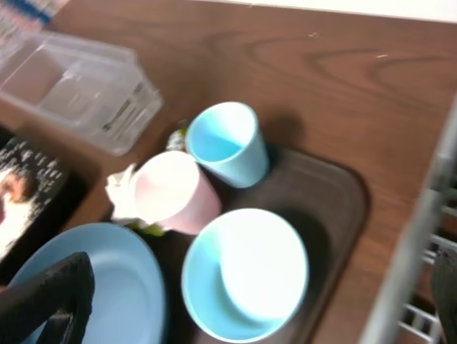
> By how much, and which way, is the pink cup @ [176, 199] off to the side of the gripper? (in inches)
left 3.5 inches
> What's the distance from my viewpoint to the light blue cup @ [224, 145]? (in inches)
15.4 inches
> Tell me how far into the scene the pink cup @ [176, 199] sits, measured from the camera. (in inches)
12.9 inches
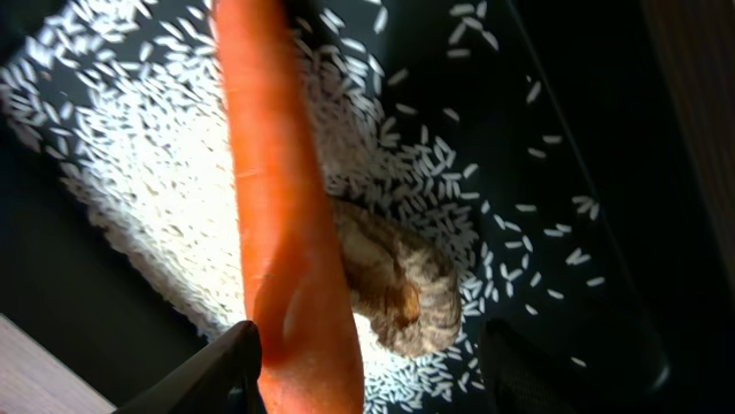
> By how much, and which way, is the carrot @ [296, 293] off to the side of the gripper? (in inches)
left 0.8 inches
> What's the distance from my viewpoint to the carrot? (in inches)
4.1 inches
